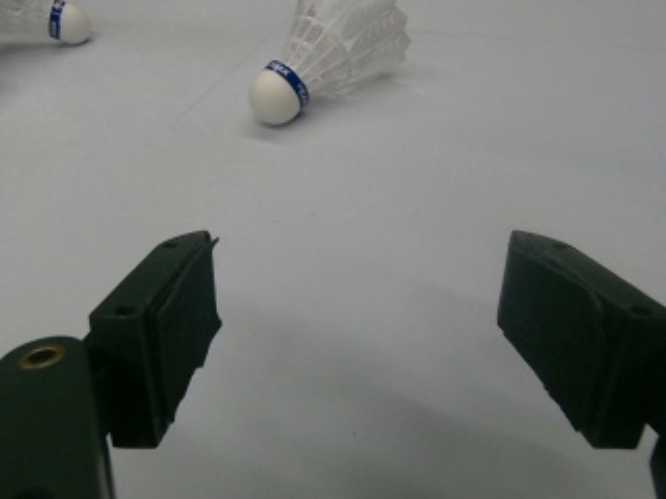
Identify whichever of pixel (621, 77) and pixel (361, 258) lies farther from the camera.
(A) pixel (361, 258)
(B) pixel (621, 77)
(B) pixel (621, 77)
In this picture, how far from the camera is pixel (130, 225)?
(A) 7 in
(B) 12 in
(A) 7 in
Any idea how far pixel (130, 225) is from pixel (621, 77)?
(A) 10 in
(B) 5 in
(A) 10 in
distance from camera to pixel (342, 242)?
(A) 3 in
(B) 7 in
(B) 7 in
What's the camera's distance to pixel (587, 38)?
(A) 10 in
(B) 7 in
(C) 16 in
(D) 4 in
(A) 10 in
From the camera, how far is pixel (596, 437)?
(A) 5 in
(B) 8 in
(C) 3 in
(D) 2 in
(C) 3 in
